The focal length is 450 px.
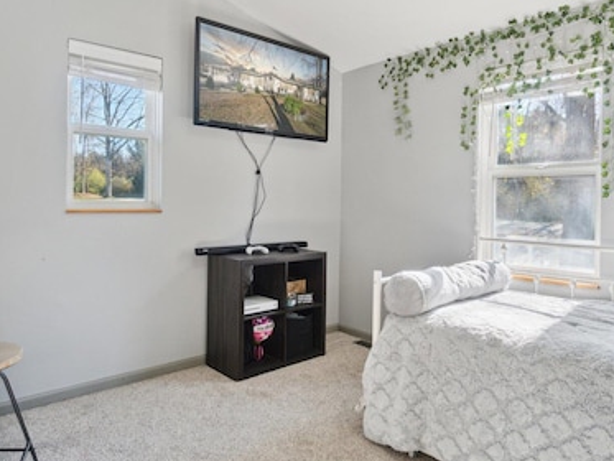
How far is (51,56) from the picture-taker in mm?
2527

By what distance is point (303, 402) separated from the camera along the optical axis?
102 inches

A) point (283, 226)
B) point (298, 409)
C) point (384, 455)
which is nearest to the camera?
point (384, 455)

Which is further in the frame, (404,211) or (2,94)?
(404,211)

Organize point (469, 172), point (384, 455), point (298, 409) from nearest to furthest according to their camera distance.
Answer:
point (384, 455) < point (298, 409) < point (469, 172)

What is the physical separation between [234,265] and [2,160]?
137 cm

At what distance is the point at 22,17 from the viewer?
95.6 inches

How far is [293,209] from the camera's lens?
363 centimetres

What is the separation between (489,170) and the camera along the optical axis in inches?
116

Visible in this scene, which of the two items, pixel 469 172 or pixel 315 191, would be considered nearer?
pixel 469 172

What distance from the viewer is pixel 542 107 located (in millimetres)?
2688

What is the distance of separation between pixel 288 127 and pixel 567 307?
2240 mm

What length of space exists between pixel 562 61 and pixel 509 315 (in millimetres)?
1548

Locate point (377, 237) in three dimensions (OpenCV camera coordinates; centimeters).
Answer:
(58, 6, 363)

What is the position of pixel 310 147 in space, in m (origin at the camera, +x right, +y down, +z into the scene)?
(0.04, -0.69, 3.69)

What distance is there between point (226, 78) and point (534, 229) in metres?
2.26

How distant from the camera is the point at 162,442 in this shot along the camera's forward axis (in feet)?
7.19

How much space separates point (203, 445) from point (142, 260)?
1.23 meters

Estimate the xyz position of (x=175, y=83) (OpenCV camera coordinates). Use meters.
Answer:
(-0.85, -0.97, 2.96)

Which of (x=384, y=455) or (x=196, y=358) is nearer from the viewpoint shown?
(x=384, y=455)

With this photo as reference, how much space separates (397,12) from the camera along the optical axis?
2.85m

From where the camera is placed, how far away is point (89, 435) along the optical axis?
2.25 meters

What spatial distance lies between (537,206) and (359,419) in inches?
65.5
